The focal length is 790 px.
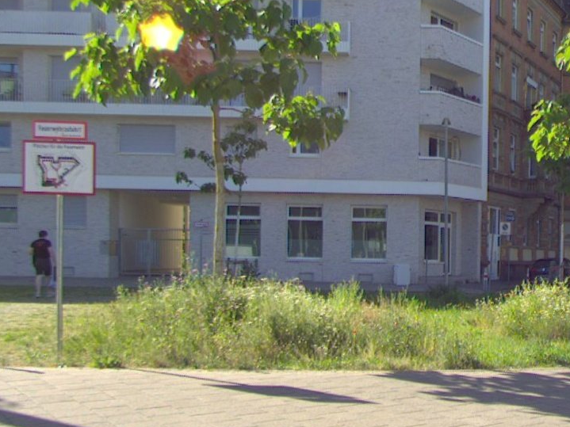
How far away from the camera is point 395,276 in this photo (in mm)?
34112

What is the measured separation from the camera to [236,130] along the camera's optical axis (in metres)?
25.1

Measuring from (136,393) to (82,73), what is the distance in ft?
16.2

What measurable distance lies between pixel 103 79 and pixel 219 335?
12.4 feet

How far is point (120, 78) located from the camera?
1159 centimetres

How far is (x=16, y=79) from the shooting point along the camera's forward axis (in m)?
36.5

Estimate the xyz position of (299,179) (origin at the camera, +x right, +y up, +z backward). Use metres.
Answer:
(0.70, 1.41, -34.67)

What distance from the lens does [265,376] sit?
323 inches

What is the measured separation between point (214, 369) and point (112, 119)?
94.8ft

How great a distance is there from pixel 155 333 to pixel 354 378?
2954 mm

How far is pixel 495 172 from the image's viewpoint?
3777 centimetres

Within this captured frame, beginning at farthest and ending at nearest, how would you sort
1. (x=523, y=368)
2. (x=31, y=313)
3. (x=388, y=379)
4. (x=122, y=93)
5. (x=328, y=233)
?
(x=328, y=233)
(x=31, y=313)
(x=122, y=93)
(x=523, y=368)
(x=388, y=379)

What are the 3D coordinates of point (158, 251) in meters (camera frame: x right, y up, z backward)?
(-6.24, -1.92, -42.67)

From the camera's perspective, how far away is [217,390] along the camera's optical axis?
749 centimetres

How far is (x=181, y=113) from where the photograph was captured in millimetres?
35197

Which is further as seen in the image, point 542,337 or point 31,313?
point 31,313

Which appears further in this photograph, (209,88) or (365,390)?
(209,88)

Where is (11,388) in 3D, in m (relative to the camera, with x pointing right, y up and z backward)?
(-2.35, -1.51, -7.52)

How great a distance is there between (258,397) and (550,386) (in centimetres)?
293

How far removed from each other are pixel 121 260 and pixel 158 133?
19.7ft

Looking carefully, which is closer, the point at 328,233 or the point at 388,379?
the point at 388,379

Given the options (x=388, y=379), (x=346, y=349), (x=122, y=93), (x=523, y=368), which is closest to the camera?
(x=388, y=379)

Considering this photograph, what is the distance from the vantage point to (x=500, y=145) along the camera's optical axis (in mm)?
38938
